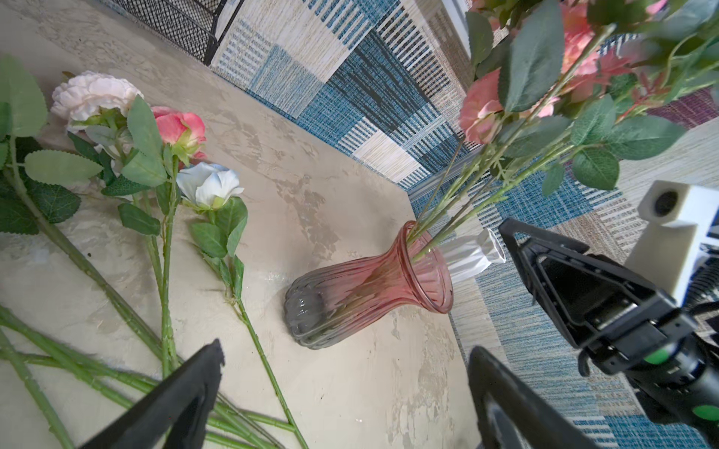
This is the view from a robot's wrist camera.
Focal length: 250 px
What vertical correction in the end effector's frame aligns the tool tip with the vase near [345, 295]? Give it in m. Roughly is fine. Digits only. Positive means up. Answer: -0.13
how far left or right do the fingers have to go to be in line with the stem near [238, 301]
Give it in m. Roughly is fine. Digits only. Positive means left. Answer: 0.13
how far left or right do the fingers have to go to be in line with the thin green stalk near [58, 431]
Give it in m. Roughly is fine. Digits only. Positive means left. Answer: 0.21
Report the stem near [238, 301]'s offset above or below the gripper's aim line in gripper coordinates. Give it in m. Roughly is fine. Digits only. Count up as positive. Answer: -0.15
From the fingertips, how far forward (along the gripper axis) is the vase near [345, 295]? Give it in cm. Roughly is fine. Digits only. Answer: 18
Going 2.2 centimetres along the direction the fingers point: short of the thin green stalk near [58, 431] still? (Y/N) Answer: Y
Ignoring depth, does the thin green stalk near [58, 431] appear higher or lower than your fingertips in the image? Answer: lower
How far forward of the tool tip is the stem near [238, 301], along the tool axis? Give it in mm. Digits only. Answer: 182
